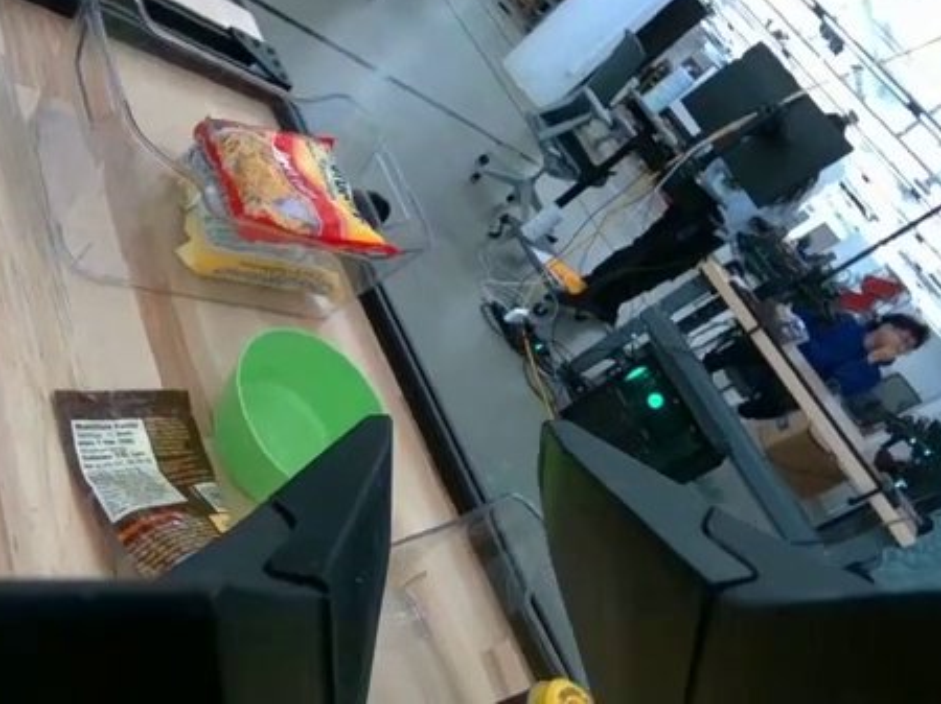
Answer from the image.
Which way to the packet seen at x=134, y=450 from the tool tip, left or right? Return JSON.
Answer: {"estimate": "left"}
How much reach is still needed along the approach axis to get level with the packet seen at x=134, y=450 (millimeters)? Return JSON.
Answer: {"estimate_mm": 215}
